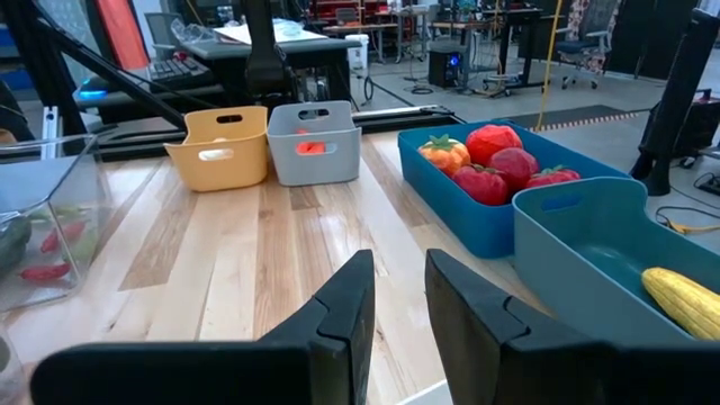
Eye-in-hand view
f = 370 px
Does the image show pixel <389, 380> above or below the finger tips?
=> Below
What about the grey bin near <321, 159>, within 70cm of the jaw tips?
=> Yes
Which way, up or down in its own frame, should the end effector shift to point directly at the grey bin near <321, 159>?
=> Down
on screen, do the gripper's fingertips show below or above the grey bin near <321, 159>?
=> Below
